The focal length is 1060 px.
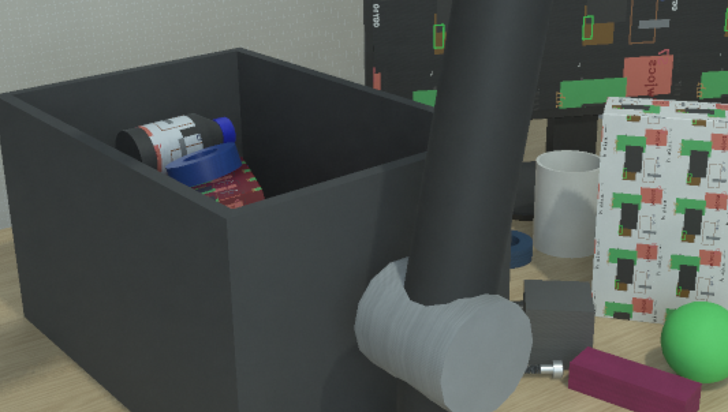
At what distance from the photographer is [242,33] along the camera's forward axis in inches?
56.70

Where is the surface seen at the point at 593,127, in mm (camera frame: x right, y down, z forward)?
(277, -95, 1279)

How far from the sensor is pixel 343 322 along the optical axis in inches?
29.40

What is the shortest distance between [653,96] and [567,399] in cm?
52.6

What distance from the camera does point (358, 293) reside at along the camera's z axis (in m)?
0.748

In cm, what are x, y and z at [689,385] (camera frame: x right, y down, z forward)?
(25.4, 14.0, 83.8)

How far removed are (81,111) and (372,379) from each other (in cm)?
39.3

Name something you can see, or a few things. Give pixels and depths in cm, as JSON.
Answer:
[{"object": "box", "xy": [698, 209], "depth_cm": 93.0}, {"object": "block", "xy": [635, 386], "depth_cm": 84.0}, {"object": "mug", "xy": [566, 203], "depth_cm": 109.4}]

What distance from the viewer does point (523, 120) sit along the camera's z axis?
0.631m

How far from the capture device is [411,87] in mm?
1208

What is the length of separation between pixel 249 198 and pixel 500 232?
23.1 centimetres

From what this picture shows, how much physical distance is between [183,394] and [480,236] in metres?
0.266

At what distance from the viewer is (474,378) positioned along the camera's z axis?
65.1 centimetres

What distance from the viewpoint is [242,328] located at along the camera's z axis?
27.11 inches

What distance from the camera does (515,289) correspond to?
41.30 inches
